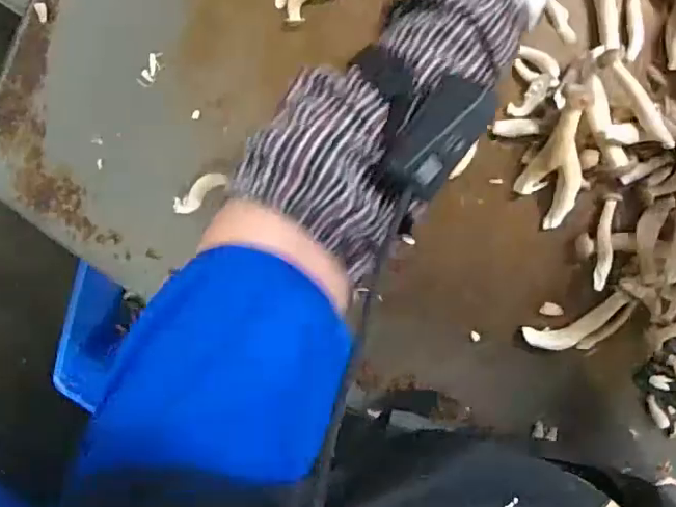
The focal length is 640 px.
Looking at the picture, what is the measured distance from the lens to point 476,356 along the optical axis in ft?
1.924

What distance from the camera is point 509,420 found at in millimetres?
597

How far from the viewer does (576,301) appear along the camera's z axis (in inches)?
21.50

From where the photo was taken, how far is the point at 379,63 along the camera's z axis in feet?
1.233

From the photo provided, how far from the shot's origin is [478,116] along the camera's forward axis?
333 millimetres

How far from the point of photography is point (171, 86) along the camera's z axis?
0.561m

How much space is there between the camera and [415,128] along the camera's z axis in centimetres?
34.1

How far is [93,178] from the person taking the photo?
0.596 metres

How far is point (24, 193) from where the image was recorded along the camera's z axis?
612mm
